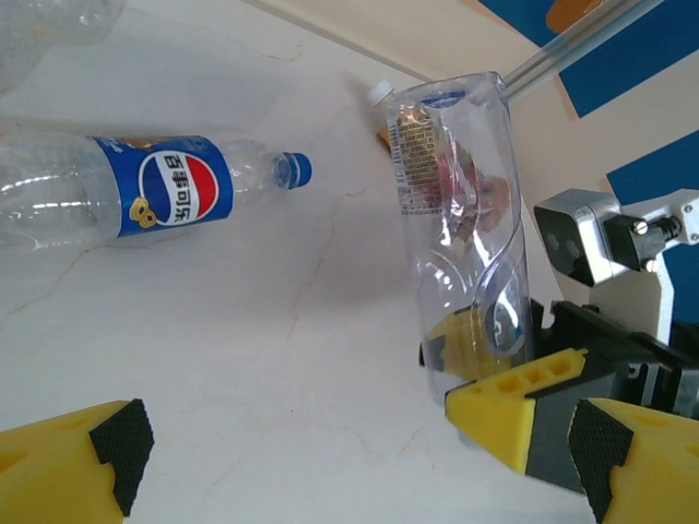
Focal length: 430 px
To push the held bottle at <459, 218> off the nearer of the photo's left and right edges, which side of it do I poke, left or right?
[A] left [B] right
A

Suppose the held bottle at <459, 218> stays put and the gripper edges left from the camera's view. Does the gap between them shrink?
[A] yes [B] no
B

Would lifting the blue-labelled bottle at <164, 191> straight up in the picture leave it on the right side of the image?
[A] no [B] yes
A

